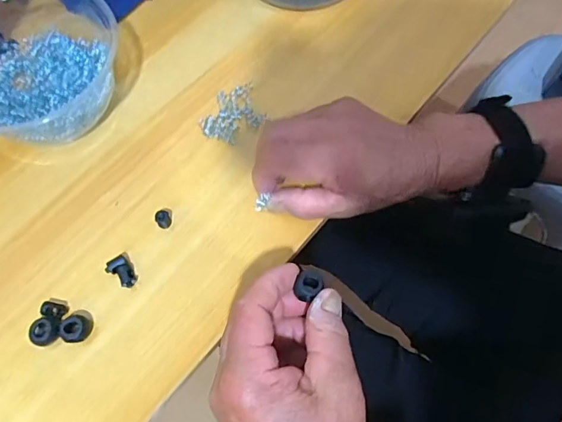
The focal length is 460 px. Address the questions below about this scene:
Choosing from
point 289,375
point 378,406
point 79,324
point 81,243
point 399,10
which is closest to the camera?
point 289,375

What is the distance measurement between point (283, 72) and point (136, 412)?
10.95 inches

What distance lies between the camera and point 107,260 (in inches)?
12.39

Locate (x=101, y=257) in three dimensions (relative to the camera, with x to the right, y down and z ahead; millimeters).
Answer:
(-124, 32, 315)

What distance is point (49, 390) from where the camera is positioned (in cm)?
28.0

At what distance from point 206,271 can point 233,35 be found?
0.217m

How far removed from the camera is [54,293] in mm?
305

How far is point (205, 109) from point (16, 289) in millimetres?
188

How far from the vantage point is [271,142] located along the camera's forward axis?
301 mm

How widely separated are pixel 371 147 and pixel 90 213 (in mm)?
204

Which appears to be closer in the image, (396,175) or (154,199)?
(396,175)

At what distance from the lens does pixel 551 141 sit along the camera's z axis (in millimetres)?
300

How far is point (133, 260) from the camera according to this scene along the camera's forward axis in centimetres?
31.6

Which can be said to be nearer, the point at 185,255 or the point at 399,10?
the point at 185,255

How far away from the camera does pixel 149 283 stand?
1.025 ft

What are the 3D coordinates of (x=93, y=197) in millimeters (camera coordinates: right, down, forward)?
(-138, -10, 334)

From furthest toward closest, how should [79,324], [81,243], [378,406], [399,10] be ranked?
[399,10] > [378,406] > [81,243] > [79,324]

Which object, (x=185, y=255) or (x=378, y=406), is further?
(x=378, y=406)

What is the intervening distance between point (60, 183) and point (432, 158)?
0.268m

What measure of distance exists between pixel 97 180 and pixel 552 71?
60.5 cm

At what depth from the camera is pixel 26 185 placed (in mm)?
340

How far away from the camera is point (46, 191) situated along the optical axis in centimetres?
33.7

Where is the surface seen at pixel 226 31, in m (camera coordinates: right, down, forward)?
(-0.049, -0.161, 0.408)
